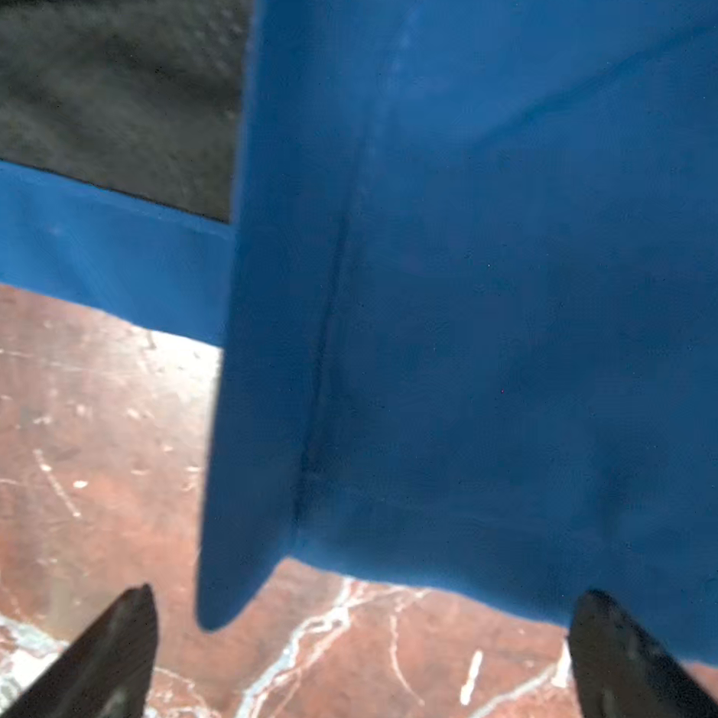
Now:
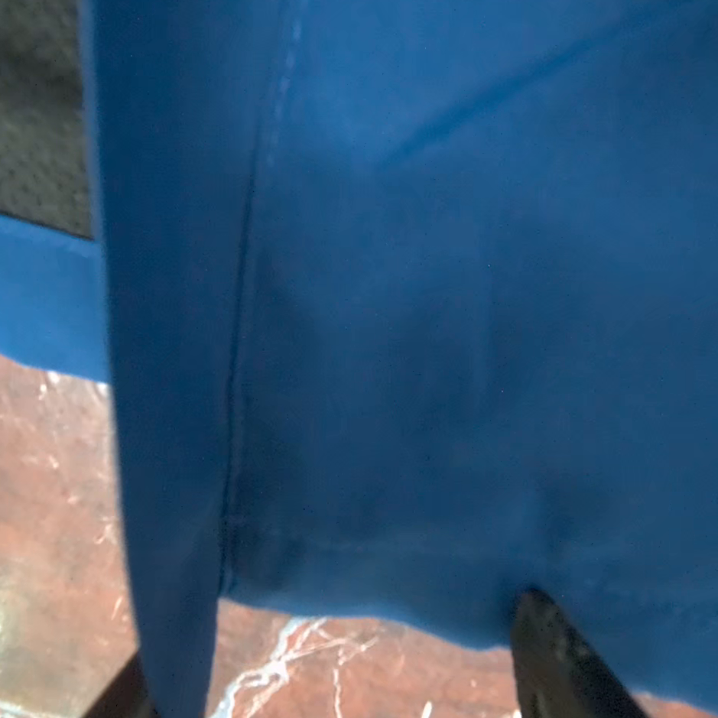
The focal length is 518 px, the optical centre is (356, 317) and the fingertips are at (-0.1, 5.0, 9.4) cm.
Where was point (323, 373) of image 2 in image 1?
[404, 329]
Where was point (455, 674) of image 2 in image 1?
[504, 622]
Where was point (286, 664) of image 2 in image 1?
[348, 611]
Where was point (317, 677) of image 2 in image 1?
[376, 623]
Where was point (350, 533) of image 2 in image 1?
[417, 497]
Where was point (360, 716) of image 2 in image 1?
[414, 664]
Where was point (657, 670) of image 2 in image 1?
[706, 638]
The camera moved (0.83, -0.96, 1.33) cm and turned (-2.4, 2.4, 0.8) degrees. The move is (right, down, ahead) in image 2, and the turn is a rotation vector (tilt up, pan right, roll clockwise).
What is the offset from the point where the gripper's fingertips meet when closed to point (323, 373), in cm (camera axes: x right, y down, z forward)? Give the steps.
Match in image 1: (404, 329)
Lens distortion: small
Without the rotation = (404, 329) rotated by (2.4, -2.4, -0.8) degrees = (382, 307)
Shift in y = 307 - 373 = -66 px
Pixels from centre = 307 - 317 = -10 px
Depth = (focal length × move down - pixels from centre × move ahead) / shift = (518 × (-0.96) - (-10) × 1.33) / (-66) = (-497.28 - (-13.3)) / (-66) = -483.98 / (-66) = 7.3 cm
Right of the camera = (x - centre x) × depth / focal length = (323 - 356) × 7.3 / 518 = -0.5 cm
Down from the camera = (y - centre y) × depth / focal length = (373 - 317) × 7.3 / 518 = 0.8 cm
Offset = (right, down, depth) - fingertips = (-0.5, 0.8, 7.3) - (-0.1, 5.0, 9.4) = (-0.4, -4.2, -2.1) cm
Between the fingers? no
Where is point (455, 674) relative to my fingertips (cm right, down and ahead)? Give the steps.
Match in image 1: (504, 622)
Lens distortion: small
Without the rotation = (504, 622) rotated by (2.4, -2.4, -0.8) degrees = (482, 588)
Shift in y = 588 - 674 = -86 px
Pixels from centre = 588 - 317 = 271 px
Depth = (focal length × move down - pixels from centre × move ahead) / shift = (518 × (-0.96) - 271 × 1.33) / (-86) = (-497.28 - 360.43) / (-86) = -857.71 / (-86) = 10.0 cm
Right of the camera ≈ 1.9 cm
Down from the camera ≈ 6.4 cm
Offset = (right, down, depth) - fingertips = (1.9, 6.4, 10.0) - (-0.1, 5.0, 9.4) = (2.0, 1.4, 0.6) cm
Between the fingers? maybe
